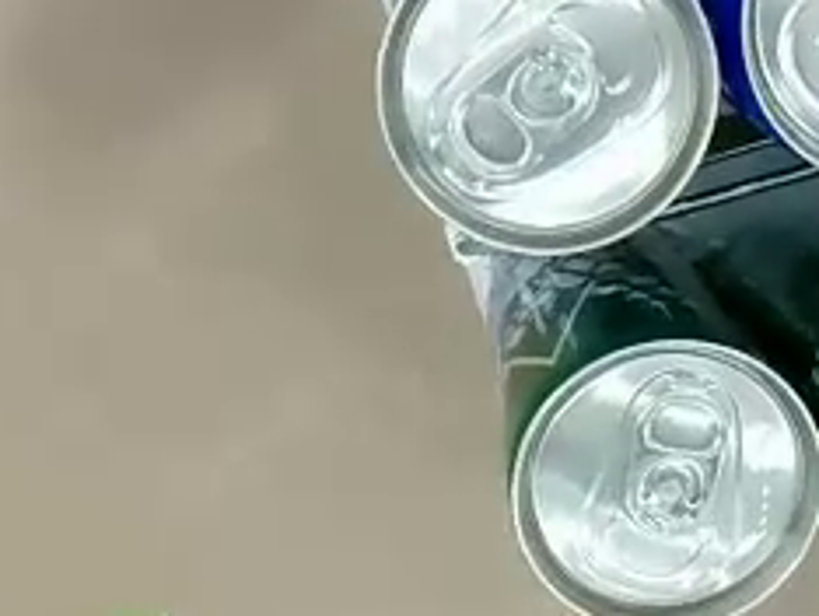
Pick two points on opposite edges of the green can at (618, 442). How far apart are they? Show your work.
Actual span ≈ 4.9 cm
Edges: (512, 455), (811, 419)
Span in pixels = √((811 - 512)² + (455 - 419)²) = 301 px
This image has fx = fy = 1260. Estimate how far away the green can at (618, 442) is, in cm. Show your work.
Depth = focal length · actual span / span in pixels = 1260 · 4.9 / 301 = 20.5 cm
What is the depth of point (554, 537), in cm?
20.6
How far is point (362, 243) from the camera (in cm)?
33.6
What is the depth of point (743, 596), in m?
0.208
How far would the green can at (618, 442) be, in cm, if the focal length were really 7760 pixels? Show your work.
Depth = focal length · actual span / span in pixels = 7760 · 4.9 / 301 = 126.3 cm
